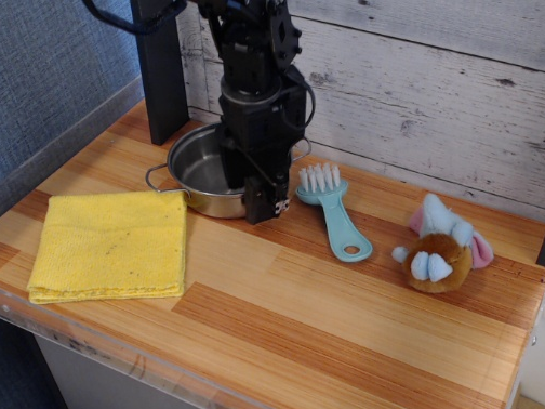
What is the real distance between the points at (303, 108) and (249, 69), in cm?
5.5
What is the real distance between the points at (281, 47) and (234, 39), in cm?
3.0
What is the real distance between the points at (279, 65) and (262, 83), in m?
0.016
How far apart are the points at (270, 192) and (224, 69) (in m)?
0.088
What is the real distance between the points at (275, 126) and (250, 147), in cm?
2.3
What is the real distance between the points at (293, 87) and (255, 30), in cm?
4.4
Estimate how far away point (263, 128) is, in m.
0.442
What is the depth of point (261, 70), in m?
0.401
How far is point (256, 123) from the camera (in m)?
0.436
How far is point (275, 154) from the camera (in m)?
0.452
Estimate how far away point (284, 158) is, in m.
0.450
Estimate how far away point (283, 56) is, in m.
0.404
